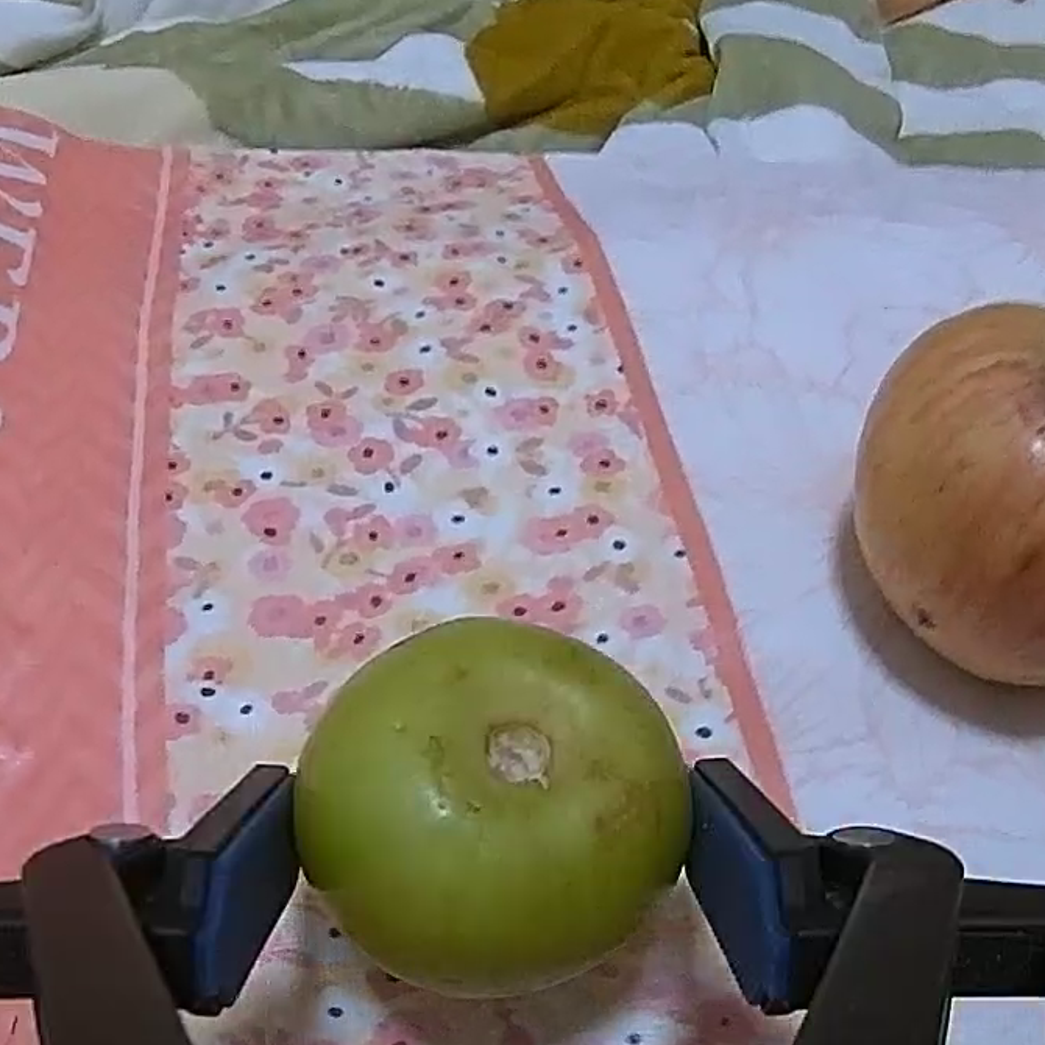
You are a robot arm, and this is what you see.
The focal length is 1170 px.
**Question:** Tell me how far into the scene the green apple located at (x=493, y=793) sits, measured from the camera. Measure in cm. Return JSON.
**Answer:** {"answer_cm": 13.6}

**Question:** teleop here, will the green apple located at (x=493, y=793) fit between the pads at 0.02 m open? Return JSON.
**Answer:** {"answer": false}

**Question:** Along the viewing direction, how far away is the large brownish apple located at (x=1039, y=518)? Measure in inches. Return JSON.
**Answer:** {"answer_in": 6.8}

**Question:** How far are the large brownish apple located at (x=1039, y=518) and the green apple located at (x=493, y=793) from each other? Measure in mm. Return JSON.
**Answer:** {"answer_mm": 101}

